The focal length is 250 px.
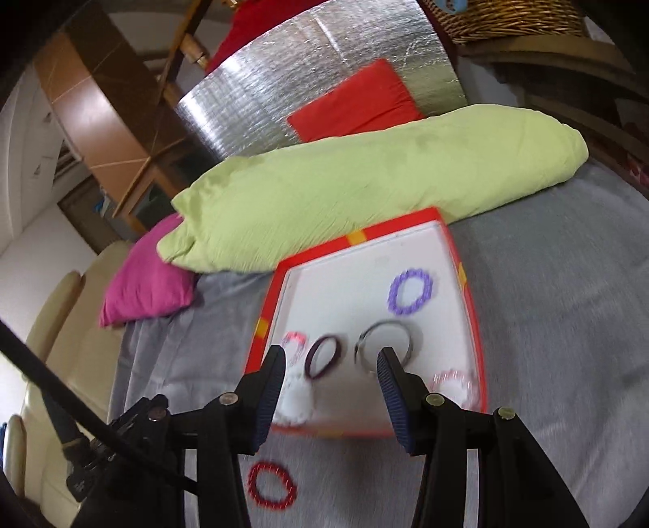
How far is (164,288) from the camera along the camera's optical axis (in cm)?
51.9

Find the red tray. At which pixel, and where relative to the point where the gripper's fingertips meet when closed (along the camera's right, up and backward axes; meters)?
(472, 325), offset (0.124, 0.003, -0.060)

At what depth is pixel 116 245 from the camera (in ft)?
2.747

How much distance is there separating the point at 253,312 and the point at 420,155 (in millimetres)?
362

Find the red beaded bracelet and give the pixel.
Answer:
(271,485)

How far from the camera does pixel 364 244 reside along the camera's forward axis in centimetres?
35.6

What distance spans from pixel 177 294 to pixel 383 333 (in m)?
0.501

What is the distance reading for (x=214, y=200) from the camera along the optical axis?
432mm

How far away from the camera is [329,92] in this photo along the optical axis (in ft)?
2.116

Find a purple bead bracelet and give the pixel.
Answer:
[410,292]

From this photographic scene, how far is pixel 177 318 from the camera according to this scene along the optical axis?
615mm

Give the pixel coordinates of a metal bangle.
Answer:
[385,343]

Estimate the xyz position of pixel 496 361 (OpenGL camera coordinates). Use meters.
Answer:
(0.145, -0.065, -0.173)

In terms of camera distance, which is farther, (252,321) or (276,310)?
(252,321)

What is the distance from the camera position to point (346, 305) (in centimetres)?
30.7

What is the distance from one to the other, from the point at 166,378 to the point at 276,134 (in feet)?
2.845

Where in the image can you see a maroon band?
(323, 356)

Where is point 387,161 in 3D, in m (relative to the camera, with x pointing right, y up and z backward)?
(0.080, 0.169, -0.302)

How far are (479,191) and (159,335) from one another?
2.580ft

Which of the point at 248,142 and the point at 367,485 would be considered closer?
the point at 367,485

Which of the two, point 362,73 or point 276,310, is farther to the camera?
point 362,73

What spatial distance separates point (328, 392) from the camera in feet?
0.790
